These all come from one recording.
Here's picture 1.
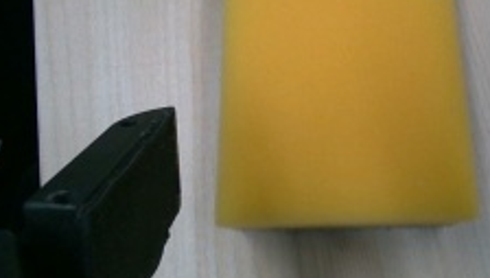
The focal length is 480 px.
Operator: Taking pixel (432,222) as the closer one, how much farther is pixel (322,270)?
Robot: 0.031 m
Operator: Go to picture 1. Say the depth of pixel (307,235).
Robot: 0.156 m
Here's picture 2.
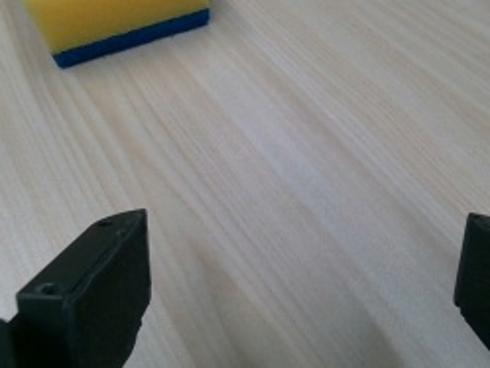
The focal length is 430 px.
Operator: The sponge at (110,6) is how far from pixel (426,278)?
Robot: 0.152 m
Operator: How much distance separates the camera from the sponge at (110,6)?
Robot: 0.171 m
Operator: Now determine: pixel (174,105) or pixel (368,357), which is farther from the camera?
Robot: pixel (174,105)
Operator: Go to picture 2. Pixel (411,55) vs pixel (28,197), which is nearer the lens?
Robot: pixel (28,197)
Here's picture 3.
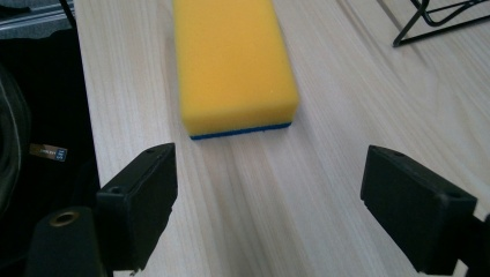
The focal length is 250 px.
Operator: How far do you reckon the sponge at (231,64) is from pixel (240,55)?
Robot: 0.008 m
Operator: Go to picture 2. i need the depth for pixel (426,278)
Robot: 0.131 m
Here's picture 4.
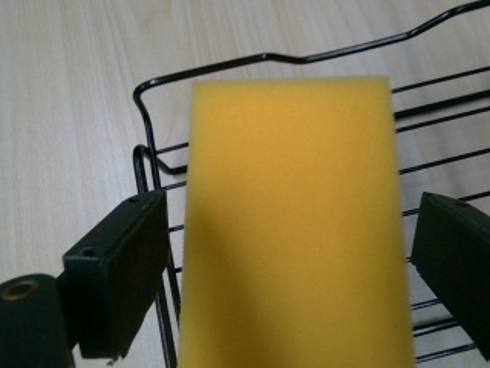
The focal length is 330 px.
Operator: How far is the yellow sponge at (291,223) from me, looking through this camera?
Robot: 0.105 m
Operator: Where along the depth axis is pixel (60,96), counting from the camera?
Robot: 0.202 m
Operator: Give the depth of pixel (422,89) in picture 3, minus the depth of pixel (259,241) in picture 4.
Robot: 0.082 m
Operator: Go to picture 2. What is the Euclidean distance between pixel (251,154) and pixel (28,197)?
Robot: 0.080 m
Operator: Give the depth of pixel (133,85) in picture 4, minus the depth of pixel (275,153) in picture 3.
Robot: 0.031 m
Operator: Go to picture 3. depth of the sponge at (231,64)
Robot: 0.153 m
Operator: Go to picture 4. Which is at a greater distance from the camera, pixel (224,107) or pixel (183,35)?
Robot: pixel (183,35)
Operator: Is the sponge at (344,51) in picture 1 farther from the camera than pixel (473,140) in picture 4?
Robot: no
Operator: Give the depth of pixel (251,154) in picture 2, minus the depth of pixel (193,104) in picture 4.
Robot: 0.039 m
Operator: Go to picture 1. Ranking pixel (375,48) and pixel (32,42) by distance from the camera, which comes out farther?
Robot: pixel (32,42)
